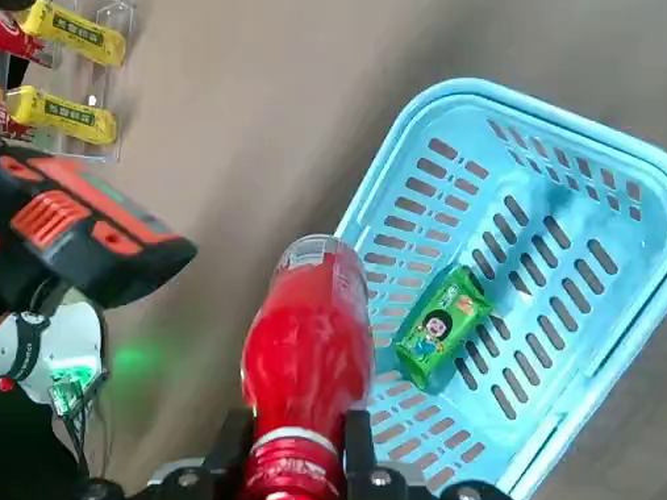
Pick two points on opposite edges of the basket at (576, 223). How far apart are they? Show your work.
Real span: about 22.9 cm
Opposite edges: (352, 204), (625, 367)
Span in the image = sqrt((625 - 352)^2 + (367 - 204)^2) = 318 px
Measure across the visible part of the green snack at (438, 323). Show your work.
Real span: about 11.5 cm
Opposite edges: (404, 364), (473, 283)
Span in the image = sqrt((473 - 404)^2 + (364 - 283)^2) = 106 px
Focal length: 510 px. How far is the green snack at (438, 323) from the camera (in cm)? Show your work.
Depth = focal length * real span / span in the image = 510 * 11.5 / 106 = 55.3 cm
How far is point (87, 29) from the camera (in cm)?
91.5
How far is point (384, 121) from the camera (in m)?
0.631
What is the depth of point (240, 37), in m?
0.796
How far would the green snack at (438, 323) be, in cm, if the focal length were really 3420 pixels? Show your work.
Depth = focal length * real span / span in the image = 3420 * 11.5 / 106 = 371.0 cm
